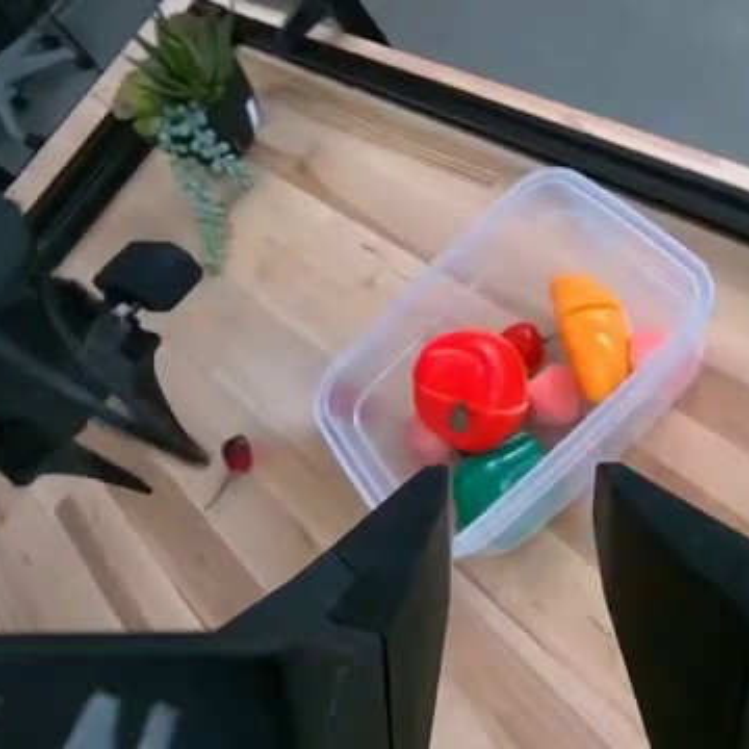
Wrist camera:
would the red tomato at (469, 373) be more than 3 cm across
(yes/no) Yes.
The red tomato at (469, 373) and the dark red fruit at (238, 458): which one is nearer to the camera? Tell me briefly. Going with the red tomato.
